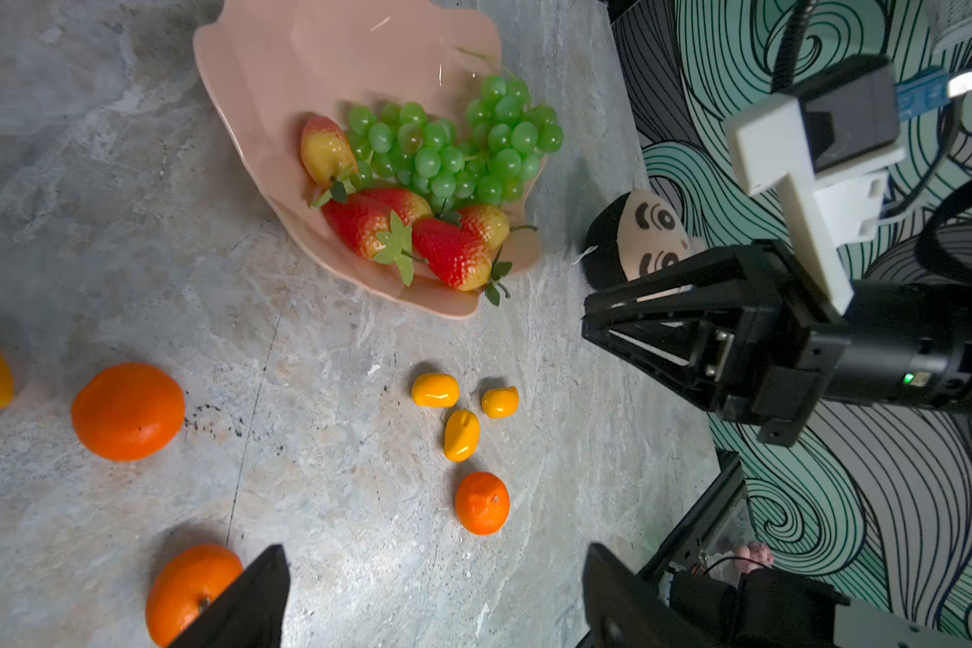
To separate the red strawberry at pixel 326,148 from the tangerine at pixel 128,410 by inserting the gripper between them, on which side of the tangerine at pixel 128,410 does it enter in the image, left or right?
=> right
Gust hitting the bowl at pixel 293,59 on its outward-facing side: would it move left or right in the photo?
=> right
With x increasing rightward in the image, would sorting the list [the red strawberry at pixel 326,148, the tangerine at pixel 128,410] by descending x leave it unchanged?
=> yes
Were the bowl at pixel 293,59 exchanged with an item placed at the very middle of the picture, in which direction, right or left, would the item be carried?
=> left
